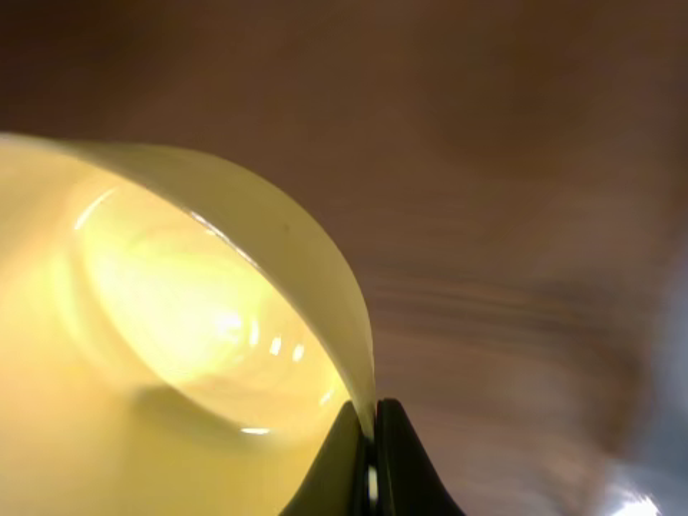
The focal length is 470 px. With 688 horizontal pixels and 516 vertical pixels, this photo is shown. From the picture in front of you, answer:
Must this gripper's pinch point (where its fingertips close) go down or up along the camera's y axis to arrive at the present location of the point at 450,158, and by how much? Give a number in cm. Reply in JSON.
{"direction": "up", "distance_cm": 9.3}

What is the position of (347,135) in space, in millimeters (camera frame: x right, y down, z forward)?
(3, -73, 277)

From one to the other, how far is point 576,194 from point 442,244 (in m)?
0.085

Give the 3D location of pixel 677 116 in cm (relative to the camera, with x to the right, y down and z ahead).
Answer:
(19.2, -8.2, 25.3)

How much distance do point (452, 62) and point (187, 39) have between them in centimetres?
15.6

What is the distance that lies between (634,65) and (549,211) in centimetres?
9.4

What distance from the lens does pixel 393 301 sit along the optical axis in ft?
0.948

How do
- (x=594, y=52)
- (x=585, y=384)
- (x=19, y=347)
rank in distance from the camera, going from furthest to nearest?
(x=585, y=384)
(x=594, y=52)
(x=19, y=347)

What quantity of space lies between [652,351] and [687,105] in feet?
0.487

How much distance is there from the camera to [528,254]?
0.902ft

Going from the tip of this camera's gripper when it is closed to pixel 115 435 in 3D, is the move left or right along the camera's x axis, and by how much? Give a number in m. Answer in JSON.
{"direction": "left", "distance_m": 0.077}

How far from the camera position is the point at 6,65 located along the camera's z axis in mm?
295

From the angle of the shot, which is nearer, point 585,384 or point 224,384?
point 224,384

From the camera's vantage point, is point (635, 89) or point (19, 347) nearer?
point (19, 347)

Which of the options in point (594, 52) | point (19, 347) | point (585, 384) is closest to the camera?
point (19, 347)

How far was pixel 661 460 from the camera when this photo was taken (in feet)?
0.932

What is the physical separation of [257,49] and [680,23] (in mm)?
241

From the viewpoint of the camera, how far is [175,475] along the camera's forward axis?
14.7 centimetres

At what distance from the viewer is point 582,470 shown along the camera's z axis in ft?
0.956

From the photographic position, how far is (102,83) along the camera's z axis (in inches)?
11.40

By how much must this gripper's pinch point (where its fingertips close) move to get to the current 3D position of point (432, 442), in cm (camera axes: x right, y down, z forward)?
(5.2, 8.6, 20.5)

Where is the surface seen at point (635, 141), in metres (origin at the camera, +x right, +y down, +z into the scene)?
(0.170, -0.068, 0.258)

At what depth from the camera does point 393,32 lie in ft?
0.871

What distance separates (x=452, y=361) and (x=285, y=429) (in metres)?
0.166

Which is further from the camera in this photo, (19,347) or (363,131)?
(363,131)

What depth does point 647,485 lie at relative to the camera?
11.33 inches

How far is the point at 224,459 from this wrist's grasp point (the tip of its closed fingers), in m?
0.076
